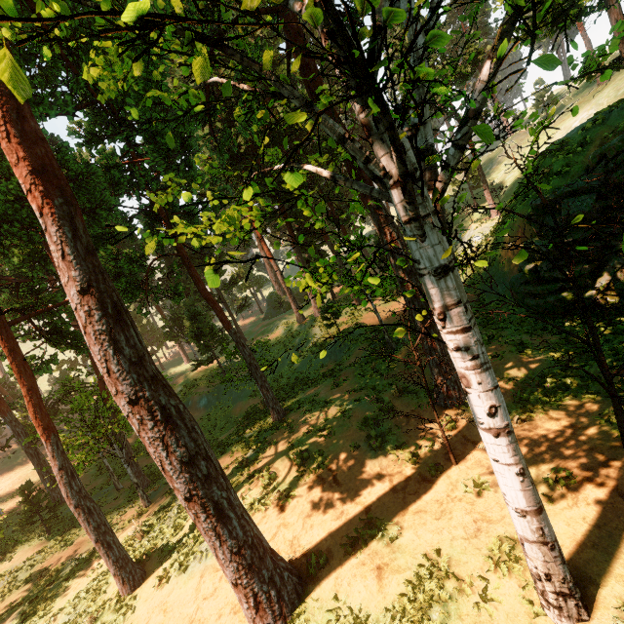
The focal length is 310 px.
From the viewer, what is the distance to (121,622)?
10133 millimetres

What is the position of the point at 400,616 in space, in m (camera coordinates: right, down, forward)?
(1.83, 6.32, 6.48)

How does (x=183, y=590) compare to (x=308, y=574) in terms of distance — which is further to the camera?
(x=183, y=590)

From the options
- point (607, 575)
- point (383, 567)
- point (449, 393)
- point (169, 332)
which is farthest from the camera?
point (169, 332)

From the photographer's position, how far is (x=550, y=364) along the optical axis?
12.2 meters

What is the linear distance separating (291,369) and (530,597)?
2424 centimetres

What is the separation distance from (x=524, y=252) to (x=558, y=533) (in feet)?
22.3

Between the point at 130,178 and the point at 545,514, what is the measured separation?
18.4 meters

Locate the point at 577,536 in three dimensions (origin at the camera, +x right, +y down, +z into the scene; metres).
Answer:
(5.51, 4.66, 6.47)

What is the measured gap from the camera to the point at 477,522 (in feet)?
25.6

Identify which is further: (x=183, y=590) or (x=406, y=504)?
(x=183, y=590)

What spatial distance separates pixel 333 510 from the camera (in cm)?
985

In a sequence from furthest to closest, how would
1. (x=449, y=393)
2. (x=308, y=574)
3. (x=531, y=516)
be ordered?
(x=449, y=393), (x=308, y=574), (x=531, y=516)

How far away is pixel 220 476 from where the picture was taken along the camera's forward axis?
7.33 meters

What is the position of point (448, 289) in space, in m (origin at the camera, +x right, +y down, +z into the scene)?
(2.12, -0.36, 4.84)

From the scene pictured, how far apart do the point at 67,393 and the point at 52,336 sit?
18122 millimetres

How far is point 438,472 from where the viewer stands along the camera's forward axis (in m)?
9.69

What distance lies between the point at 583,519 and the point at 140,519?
19.1 metres

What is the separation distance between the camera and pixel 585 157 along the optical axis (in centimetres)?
1591

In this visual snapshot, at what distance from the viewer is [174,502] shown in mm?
15531

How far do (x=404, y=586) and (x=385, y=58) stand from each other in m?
9.47

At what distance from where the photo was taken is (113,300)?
260 inches

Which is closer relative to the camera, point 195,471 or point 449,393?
point 195,471
